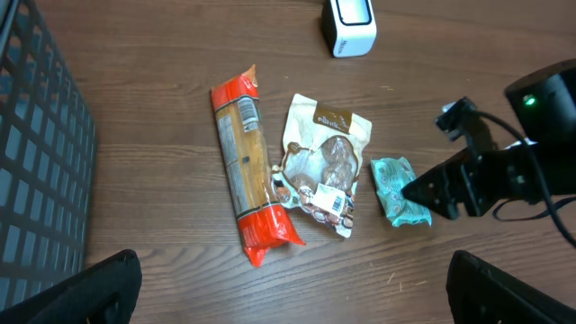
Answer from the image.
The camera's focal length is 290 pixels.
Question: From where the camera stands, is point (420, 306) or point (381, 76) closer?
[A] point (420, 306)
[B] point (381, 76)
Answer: A

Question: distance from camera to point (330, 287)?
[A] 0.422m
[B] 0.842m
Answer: A

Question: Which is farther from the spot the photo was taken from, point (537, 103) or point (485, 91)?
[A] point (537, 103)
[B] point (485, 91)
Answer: B

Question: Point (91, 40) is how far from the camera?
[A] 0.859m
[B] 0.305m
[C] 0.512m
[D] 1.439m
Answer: C

